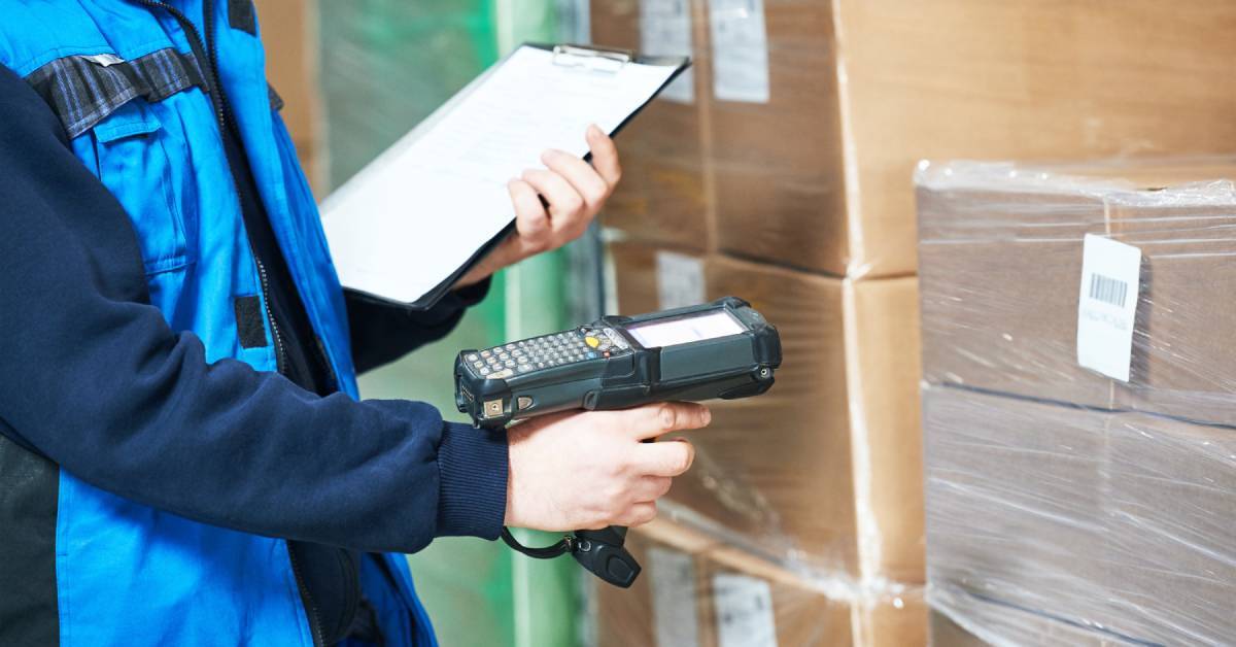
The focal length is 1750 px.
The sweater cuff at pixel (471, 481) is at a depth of 3.7 feet.
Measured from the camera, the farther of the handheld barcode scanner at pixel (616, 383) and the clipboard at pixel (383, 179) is the clipboard.
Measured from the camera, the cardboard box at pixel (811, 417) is 5.1 feet away.
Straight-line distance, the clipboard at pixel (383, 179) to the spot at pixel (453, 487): 1.3 feet.
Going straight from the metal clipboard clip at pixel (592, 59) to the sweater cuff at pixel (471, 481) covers 1.4 feet.
